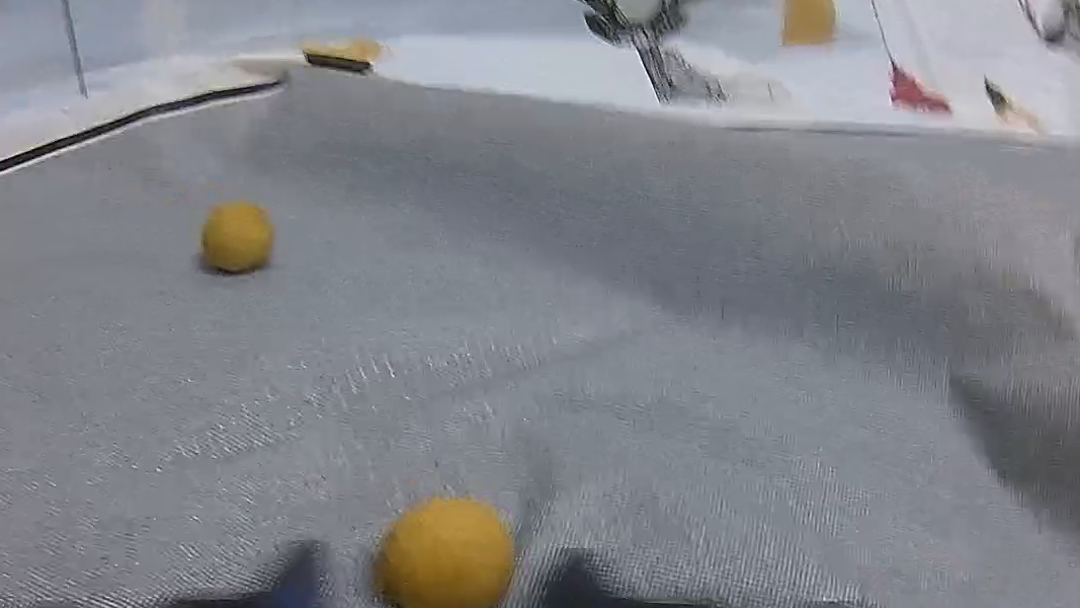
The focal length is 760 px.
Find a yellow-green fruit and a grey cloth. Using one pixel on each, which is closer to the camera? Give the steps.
Yellow-green fruit: at (446, 557), depth ≈ 15.0 cm
Grey cloth: at (941, 384), depth ≈ 20.6 cm
Compare the depths: 15.0 < 20.6
Closer to the camera: yellow-green fruit
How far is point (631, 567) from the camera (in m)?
0.166
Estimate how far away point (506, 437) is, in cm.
20.1
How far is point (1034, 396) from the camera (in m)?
0.181
